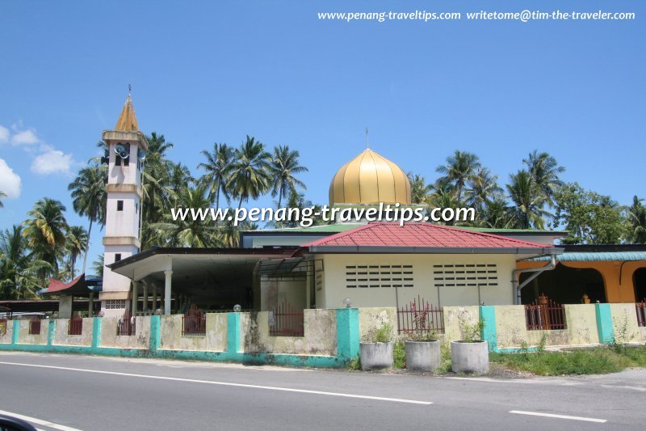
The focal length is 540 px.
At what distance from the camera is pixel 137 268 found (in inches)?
867

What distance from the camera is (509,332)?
13.6 m

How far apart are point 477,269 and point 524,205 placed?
31.0m

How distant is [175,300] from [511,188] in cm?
2885

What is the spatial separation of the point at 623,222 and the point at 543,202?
643 centimetres

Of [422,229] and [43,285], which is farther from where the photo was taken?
[43,285]

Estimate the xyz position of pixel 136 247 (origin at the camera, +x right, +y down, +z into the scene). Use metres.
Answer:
(-10.78, 1.82, 30.89)

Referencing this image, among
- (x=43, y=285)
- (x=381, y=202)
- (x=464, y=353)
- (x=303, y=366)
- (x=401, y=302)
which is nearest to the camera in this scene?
(x=464, y=353)

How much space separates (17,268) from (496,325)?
42.3 meters

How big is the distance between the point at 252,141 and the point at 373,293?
33.3 metres

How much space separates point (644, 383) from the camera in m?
9.66

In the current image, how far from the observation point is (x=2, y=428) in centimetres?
281

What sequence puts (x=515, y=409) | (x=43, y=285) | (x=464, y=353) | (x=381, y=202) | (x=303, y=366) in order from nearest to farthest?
(x=515, y=409)
(x=464, y=353)
(x=303, y=366)
(x=381, y=202)
(x=43, y=285)

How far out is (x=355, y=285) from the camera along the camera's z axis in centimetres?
1539

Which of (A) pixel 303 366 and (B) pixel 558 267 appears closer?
(A) pixel 303 366

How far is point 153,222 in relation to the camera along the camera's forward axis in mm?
48438

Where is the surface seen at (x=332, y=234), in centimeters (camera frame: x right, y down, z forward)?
(37, 74, 2123)

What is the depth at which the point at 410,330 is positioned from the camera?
13594mm

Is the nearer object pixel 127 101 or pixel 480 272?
pixel 480 272

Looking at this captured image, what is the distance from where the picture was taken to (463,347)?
1106 centimetres

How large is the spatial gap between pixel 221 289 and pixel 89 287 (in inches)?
335

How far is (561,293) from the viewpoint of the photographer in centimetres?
2686

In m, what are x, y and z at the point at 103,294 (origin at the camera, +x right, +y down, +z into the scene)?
(-12.38, 4.47, 30.27)
